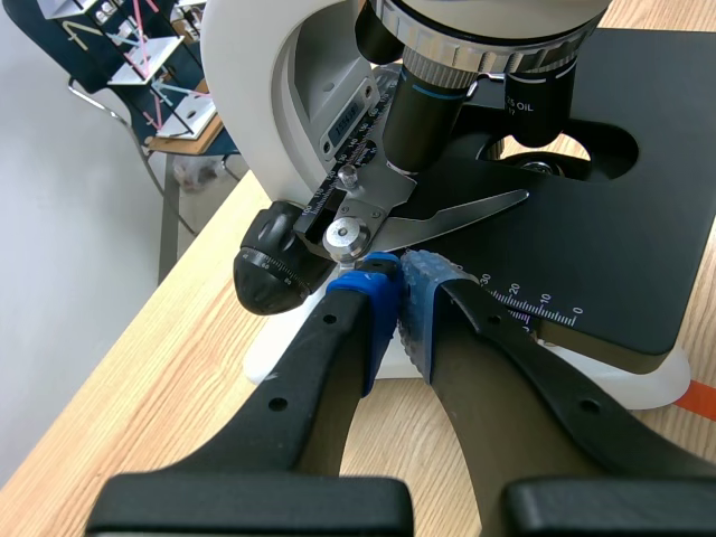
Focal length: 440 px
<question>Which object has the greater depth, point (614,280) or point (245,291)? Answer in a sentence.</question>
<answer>Point (245,291) lies farther out.</answer>
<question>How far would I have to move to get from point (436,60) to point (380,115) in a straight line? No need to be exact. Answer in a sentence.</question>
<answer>I get 0.10 metres.</answer>
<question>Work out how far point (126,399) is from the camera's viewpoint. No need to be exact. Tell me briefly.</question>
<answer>Estimated at 0.40 metres.</answer>
